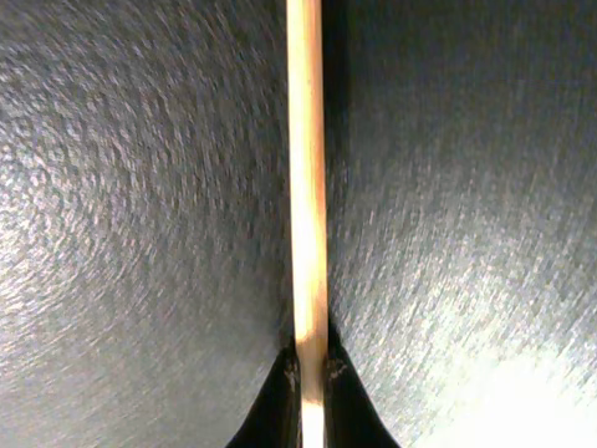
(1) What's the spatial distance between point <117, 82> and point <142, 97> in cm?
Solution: 0.4 centimetres
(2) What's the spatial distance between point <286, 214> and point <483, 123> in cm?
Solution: 3.8 centimetres
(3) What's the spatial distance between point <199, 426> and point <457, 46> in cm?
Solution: 10.4 centimetres
